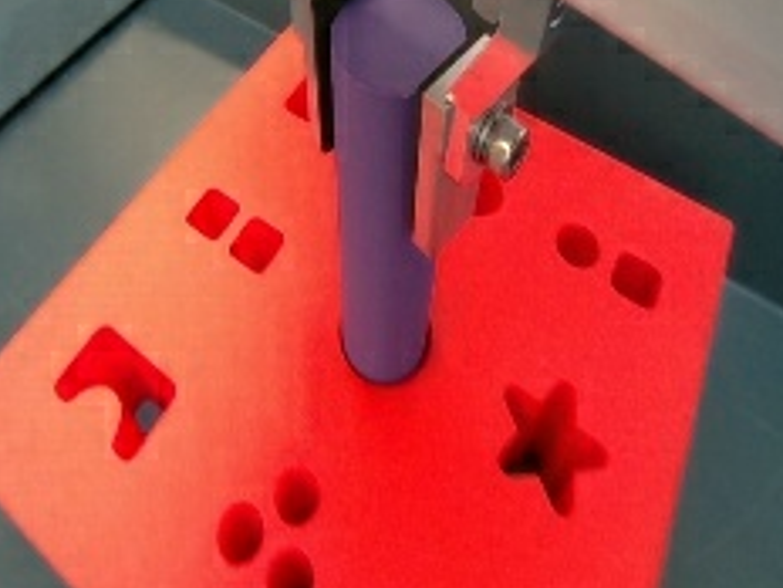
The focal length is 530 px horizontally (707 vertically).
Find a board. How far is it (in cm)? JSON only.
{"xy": [146, 532], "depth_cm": 17.0}
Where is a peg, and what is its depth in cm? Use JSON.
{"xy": [383, 194], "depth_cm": 13.7}
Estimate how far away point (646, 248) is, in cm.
22.1
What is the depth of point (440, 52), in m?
0.123
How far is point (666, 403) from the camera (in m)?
0.189
